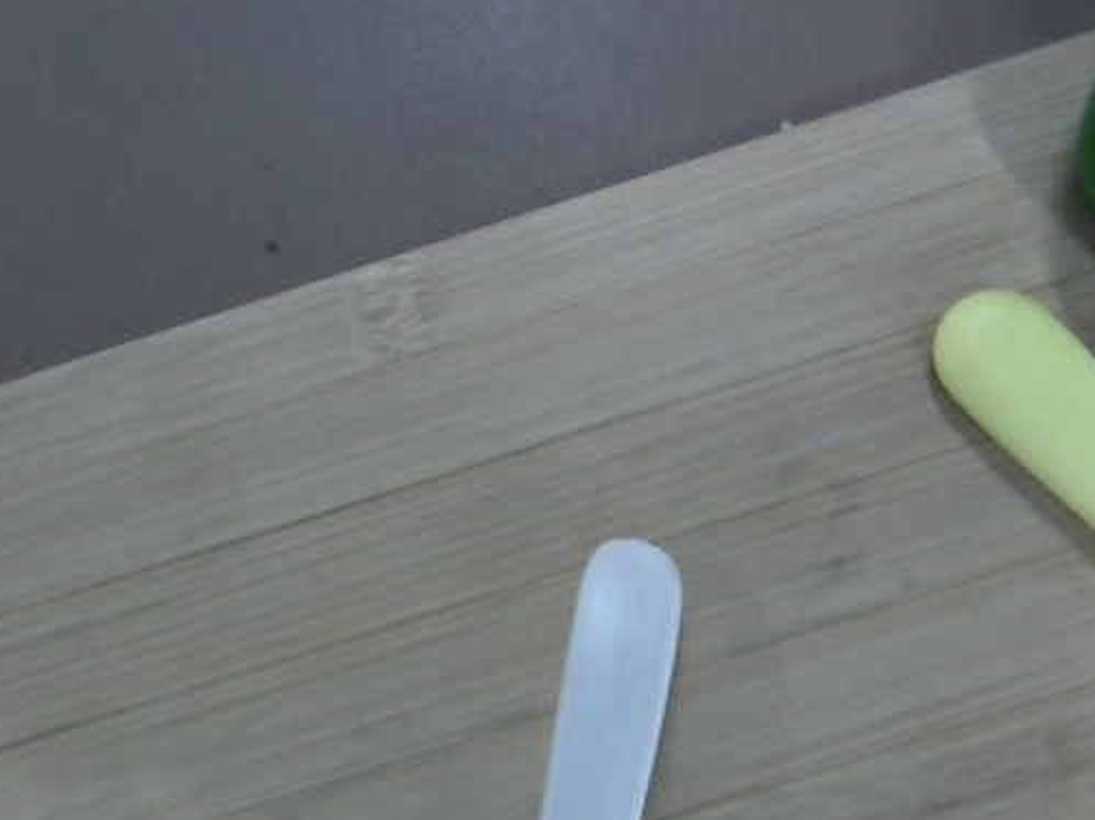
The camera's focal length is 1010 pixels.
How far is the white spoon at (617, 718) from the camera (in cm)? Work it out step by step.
True span ≈ 1.7 cm
Edge pixels: (559, 708), (660, 726)
Apparent span = √((660 - 559)² + (726 - 708)²) = 103 px
Distance from the camera = focal length × true span / apparent span = 1010 × 1.7 / 103 = 16.7 cm
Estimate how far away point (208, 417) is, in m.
0.184
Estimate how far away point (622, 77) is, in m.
0.205
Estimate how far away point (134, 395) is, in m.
0.186
